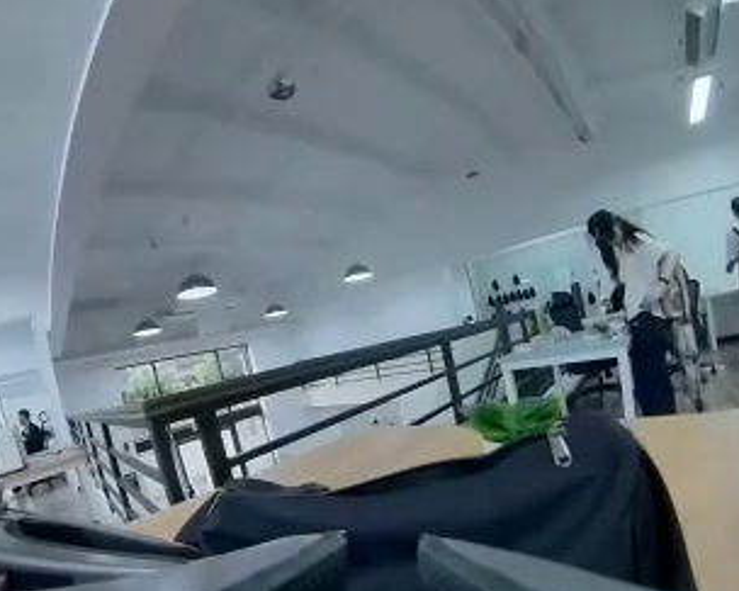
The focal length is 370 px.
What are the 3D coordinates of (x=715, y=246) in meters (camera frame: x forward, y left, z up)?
(3.774, -4.525, 0.826)

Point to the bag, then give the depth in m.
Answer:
(448, 490), 0.242 m

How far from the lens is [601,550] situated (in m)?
0.161

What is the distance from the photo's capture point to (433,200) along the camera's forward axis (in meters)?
6.291

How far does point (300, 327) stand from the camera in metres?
6.218

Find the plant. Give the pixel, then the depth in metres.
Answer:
[516,417], 0.487 metres

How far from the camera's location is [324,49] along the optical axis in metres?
2.986

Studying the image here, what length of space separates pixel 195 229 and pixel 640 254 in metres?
5.197

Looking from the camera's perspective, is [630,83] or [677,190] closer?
[630,83]

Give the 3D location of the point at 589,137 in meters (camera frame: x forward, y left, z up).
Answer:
(4.799, -3.158, 2.408)

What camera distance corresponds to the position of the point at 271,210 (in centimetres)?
536.2

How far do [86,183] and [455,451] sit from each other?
2.034 m

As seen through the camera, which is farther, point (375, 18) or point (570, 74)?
point (570, 74)

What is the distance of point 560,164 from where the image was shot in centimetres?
533.5

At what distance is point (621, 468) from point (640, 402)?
85.56 inches

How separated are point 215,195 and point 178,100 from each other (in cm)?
163.4

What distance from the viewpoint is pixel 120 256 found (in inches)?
186.70

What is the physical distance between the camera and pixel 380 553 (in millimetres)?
249

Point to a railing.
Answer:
(305, 385)

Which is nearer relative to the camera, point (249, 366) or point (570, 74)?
point (570, 74)
